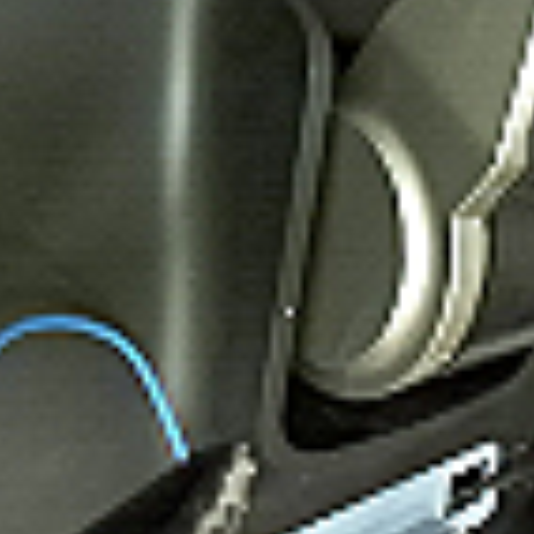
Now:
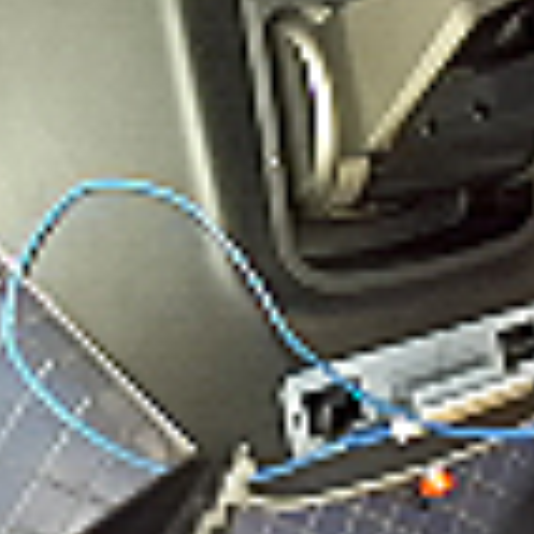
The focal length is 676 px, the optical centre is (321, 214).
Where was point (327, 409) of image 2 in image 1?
out of view
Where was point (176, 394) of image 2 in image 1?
out of view
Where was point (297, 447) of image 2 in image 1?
out of view
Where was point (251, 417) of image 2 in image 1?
out of view
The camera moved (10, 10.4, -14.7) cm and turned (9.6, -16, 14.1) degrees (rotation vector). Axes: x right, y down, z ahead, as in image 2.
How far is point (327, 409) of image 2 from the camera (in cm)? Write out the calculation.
Same point in image 1: out of view, so can't triangulate
Depth by eye ≈ 40.9 cm
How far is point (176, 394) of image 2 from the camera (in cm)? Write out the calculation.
Same point in image 1: out of view, so can't triangulate
Depth by eye ≈ 38.4 cm
